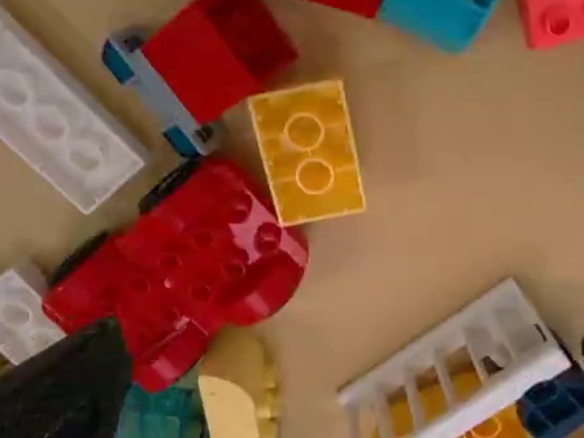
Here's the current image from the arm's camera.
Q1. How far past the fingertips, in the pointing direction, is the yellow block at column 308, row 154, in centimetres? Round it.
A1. The yellow block at column 308, row 154 is 9 cm ahead.

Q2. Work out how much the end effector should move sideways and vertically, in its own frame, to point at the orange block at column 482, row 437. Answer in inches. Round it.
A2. Shift 2 in to the right and 5 in down.

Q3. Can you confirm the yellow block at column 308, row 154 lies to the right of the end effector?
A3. no

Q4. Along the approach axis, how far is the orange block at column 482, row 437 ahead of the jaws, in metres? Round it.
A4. The orange block at column 482, row 437: 0.07 m.

